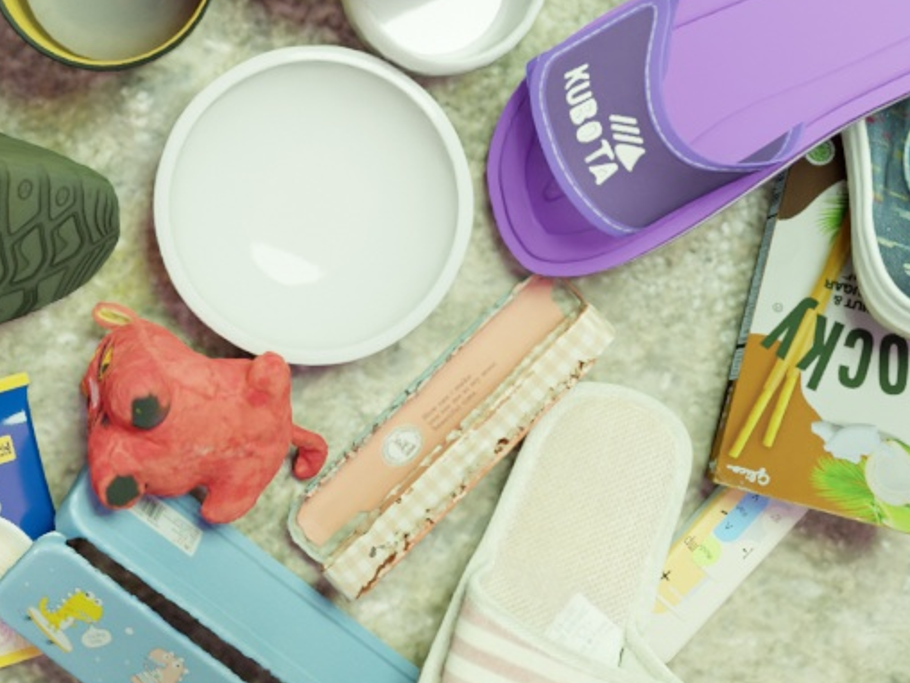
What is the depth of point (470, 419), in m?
0.763
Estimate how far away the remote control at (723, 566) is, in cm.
82.0
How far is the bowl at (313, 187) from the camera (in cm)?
78.7
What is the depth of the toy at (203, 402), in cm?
78.1
